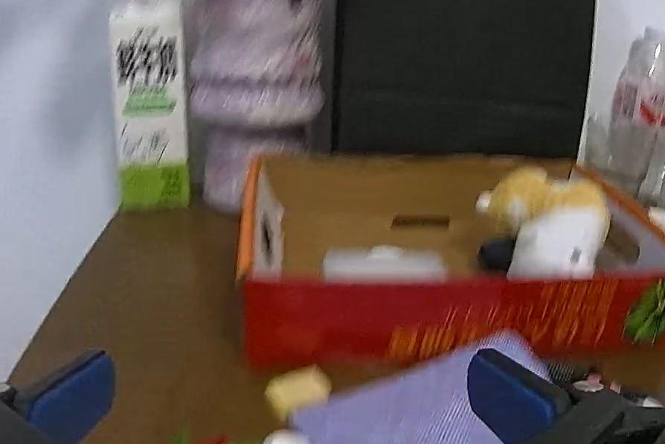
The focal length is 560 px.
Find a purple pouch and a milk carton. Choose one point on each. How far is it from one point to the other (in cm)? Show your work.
Purple pouch: at (410, 427), depth ≈ 26.1 cm
Milk carton: at (147, 95), depth ≈ 53.2 cm
Offset in the image plane ≈ 30.4 cm
Depth offset = 53.2 - 26.1 = 27.1 cm
Distance = √(offset in the image plane² + depth offset²) = √(30.4² + 27.1²) = 40.7 cm
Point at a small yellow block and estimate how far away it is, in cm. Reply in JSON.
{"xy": [296, 387], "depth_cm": 31.0}
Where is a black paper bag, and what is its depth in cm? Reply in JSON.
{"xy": [466, 32], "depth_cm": 49.8}
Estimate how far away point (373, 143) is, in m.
0.536
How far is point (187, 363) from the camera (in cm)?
34.8
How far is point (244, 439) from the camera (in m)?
0.288
